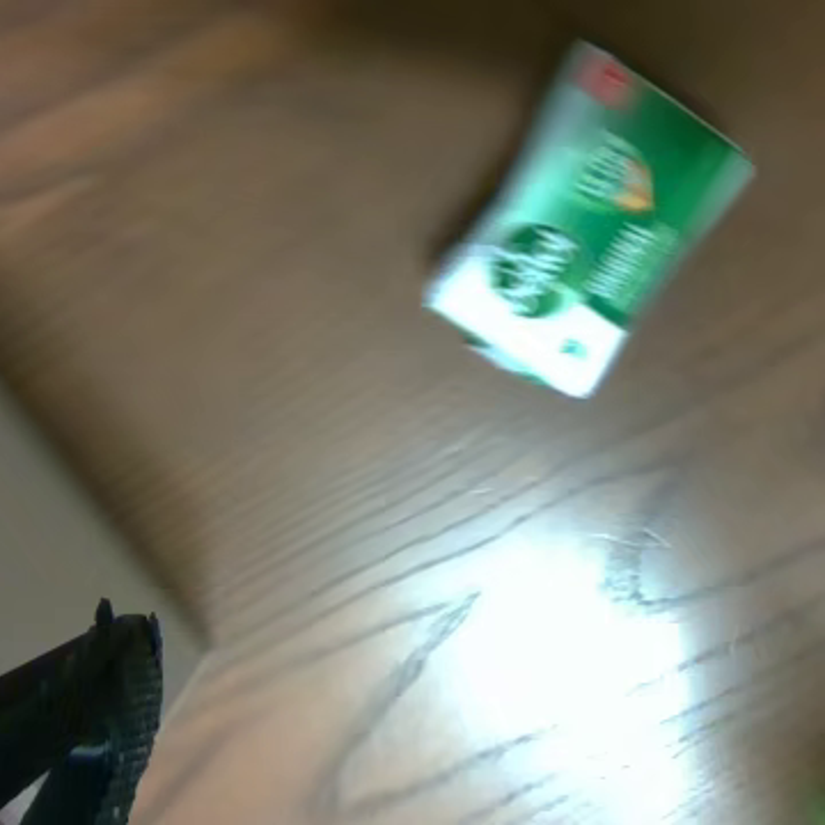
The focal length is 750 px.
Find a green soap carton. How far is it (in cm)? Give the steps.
Position in the image: (631, 175)
Endpoints: (486, 354), (671, 100)
Span in the image = sqrt((671 - 486)^2 + (354 - 100)^2) = 314 px
Real span: about 8.7 cm
Distance = focal length * real span / span in the image = 750 * 8.7 / 314 = 20.8 cm
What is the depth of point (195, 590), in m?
0.257
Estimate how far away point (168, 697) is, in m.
0.253
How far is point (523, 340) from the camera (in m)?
0.214
